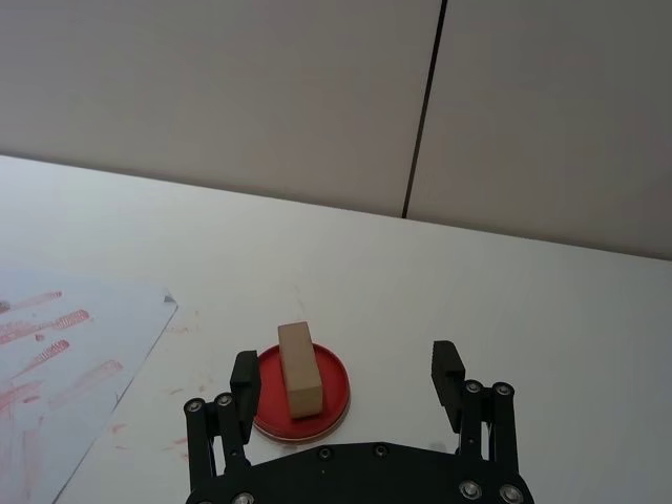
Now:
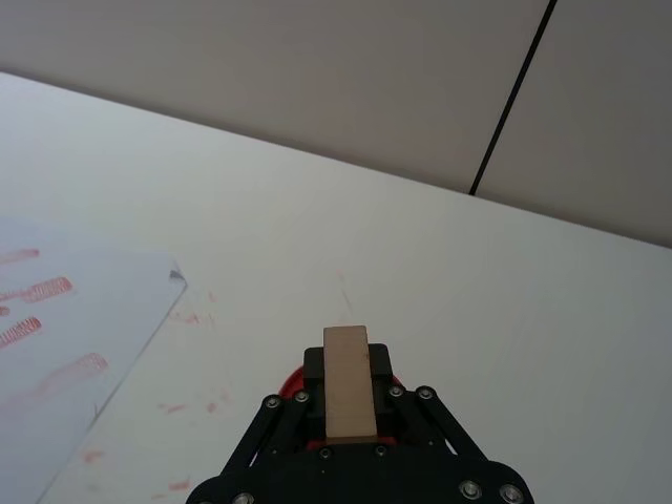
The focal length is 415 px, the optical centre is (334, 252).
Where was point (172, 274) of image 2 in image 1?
[166, 299]
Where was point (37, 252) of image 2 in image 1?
[60, 294]
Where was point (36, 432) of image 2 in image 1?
[75, 415]
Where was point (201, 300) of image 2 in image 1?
[189, 317]
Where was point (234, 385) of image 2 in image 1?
[218, 373]
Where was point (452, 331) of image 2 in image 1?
[385, 321]
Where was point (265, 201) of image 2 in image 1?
[235, 238]
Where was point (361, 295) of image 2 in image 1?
[314, 301]
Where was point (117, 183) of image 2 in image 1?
[117, 236]
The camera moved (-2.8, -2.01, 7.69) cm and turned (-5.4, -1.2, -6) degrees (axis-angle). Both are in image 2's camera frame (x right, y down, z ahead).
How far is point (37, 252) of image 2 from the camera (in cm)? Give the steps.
In image 1: (60, 294)
Lens distortion: small
With the camera's turn undone = (60, 294) rotated by (5.4, 1.2, 6) degrees = (72, 227)
Shift in x = 72 - 37 = 35 px
Pixels from centre = 72 - 334 = -262 px
Depth = (focal length * move right - pixels from centre * move ahead) / shift = (415 * (-2.8) - (-262) * 7.69) / 35 = (-1162 - (-2014.78)) / 35 = 852.78 / 35 = 24.4 cm
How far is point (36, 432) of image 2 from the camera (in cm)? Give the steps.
In image 1: (75, 415)
Lens distortion: small
With the camera's turn undone = (75, 415) rotated by (5.4, 1.2, 6) degrees = (81, 344)
Shift in y = 344 - 432 = -88 px
Pixels from centre = 344 - 252 = 92 px
Depth = (focal length * move down - pixels from centre * move ahead) / shift = (415 * (-2.01) - 92 * 7.69) / (-88) = (-834.15 - 707.48) / (-88) = -1541.63 / (-88) = 17.5 cm
